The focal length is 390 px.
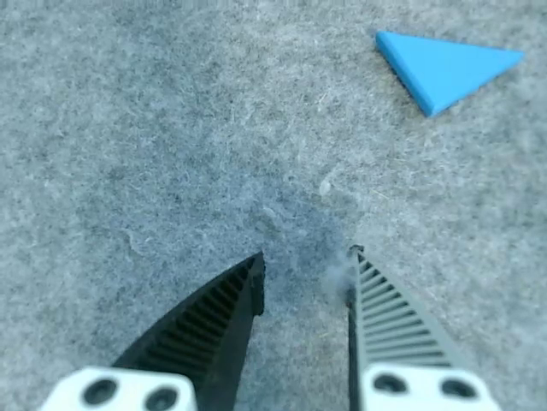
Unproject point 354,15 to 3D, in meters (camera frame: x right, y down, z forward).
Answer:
(0.030, -0.070, 0.143)

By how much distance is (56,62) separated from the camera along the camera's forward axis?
15.6cm

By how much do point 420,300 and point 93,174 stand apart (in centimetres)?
12.7

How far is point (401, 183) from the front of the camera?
5.27 inches

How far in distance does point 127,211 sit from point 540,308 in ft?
0.478

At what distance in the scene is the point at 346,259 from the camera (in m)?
0.133

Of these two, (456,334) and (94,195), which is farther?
(94,195)

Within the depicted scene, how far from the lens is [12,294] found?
14.7 cm

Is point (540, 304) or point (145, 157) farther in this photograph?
point (145, 157)

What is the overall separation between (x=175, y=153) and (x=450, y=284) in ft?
0.352

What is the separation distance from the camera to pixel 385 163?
135 mm

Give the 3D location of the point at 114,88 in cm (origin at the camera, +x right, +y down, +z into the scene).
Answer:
(-6.2, -4.5, 15.2)

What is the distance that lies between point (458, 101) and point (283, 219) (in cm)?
7.3

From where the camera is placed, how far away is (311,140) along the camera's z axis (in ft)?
0.457

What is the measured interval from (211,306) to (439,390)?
0.058m

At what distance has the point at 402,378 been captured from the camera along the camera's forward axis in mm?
73

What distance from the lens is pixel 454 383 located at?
0.072 metres

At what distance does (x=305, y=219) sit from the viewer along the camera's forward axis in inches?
5.37

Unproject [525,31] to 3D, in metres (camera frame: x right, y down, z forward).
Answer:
(0.088, -0.061, 0.135)

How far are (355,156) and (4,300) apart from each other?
0.142 m
